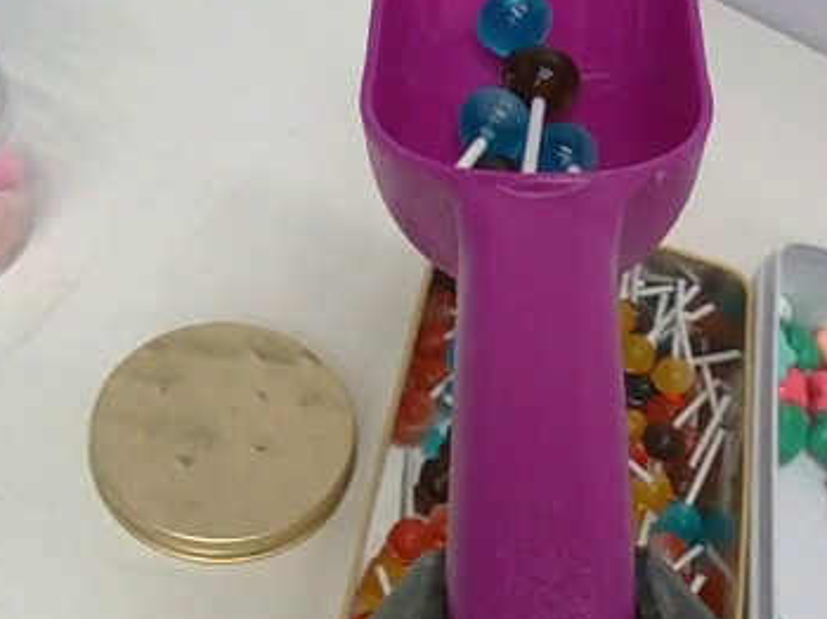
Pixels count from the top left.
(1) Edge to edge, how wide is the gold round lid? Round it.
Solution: 0.08 m
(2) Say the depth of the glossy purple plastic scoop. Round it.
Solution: 0.14 m
